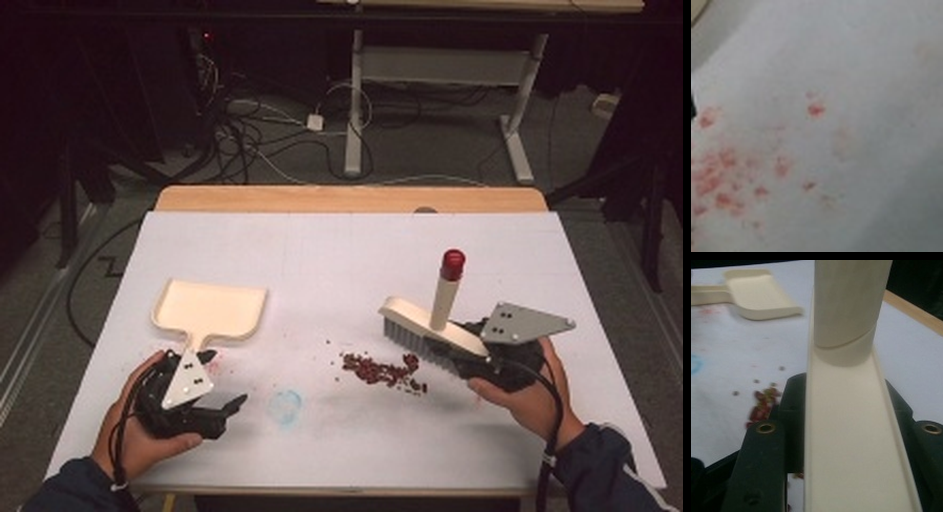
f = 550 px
the point at <939, 238> / the point at <870, 69> distance (mm):
49
distance between the point at <742, 245> and the point at <804, 164> (mm):
25
the point at <742, 245> distance to camera (mm):
146
the point at <870, 69> camera range (mm):
153
the point at <750, 245> range from camera (mm):
145
